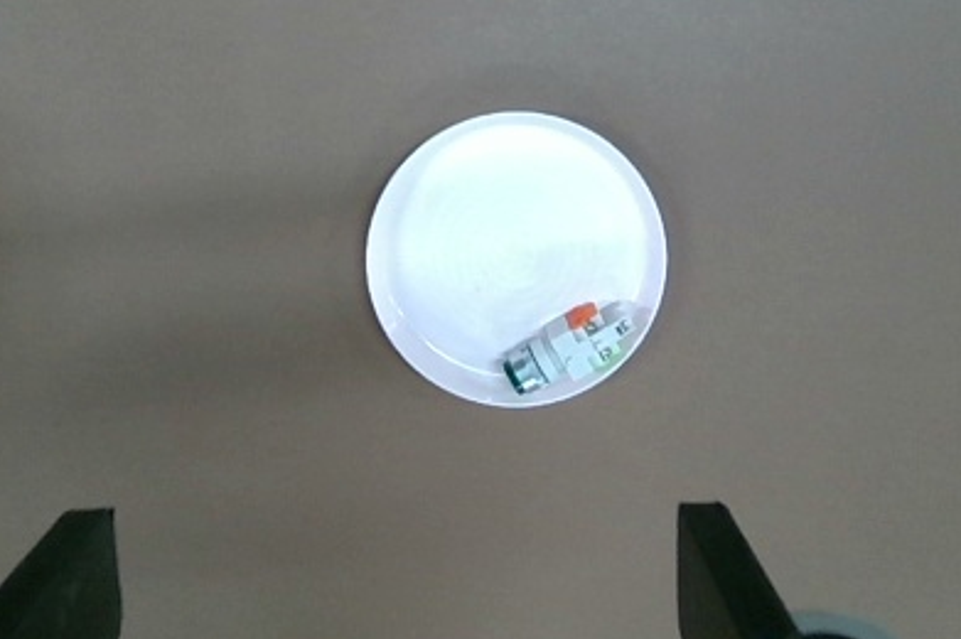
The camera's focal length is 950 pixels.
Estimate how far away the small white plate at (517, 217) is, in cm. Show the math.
Actual size ≈ 18.3 cm
Edges: (367, 260), (664, 260)
Size in the image = 664 − 367 = 297 px
Distance = focal length × actual size ÷ size in the image = 950 × 18.3 ÷ 297 = 58.5 cm
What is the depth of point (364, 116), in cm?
59.2
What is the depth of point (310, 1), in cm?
58.3
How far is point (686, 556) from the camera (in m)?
0.14
